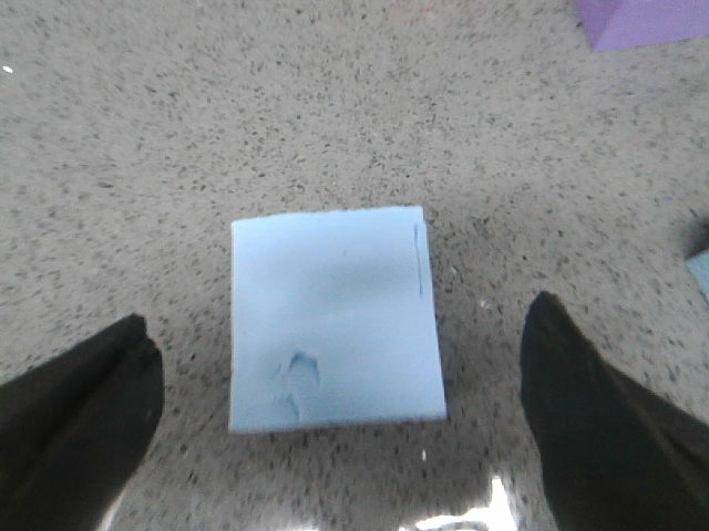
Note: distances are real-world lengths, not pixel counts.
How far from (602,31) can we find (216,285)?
0.200 m

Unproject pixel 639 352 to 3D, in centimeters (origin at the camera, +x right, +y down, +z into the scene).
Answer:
(10.9, 4.3, 21.0)

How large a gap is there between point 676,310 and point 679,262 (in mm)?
20

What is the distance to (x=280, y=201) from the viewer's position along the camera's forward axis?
0.761 feet

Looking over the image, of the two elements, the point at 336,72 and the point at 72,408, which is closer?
the point at 72,408

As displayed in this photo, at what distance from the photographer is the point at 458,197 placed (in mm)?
231

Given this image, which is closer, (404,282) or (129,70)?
(404,282)

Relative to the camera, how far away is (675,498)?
6.5 centimetres

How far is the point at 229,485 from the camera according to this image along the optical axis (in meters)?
0.198

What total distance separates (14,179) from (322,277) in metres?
0.162

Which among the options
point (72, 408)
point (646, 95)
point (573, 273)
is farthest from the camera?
point (646, 95)

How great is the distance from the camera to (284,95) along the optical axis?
9.80 inches

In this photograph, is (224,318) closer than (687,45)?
Yes

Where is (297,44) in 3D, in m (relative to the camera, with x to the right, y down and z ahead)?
(-0.027, -0.093, 0.258)

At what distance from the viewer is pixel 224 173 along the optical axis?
0.237 m

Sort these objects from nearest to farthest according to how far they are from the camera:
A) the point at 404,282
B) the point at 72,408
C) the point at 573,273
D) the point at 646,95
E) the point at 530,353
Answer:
1. the point at 72,408
2. the point at 530,353
3. the point at 404,282
4. the point at 573,273
5. the point at 646,95

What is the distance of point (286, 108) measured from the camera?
24.7 cm

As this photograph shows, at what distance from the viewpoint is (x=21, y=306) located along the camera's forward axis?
219 millimetres

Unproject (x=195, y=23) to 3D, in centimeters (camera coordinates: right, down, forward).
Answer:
(-7.7, -10.5, 26.3)

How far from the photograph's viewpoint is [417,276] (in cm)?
16.0

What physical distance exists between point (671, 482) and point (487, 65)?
0.717 feet

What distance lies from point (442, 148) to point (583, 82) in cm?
7.3

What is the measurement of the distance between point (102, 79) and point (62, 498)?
0.748 ft
